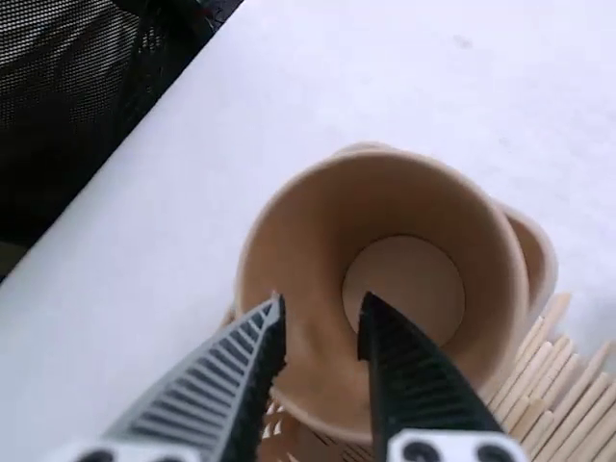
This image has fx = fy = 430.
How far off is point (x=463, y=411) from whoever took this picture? Roughly 0.086 metres.
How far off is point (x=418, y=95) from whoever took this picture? Roughly 0.307 metres.
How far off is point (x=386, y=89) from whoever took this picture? Roughly 0.316 metres.
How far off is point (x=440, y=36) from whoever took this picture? Roughly 0.313 metres.
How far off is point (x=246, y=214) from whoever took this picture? Roughly 0.327 metres.
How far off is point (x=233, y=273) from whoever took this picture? Roughly 0.318 metres.
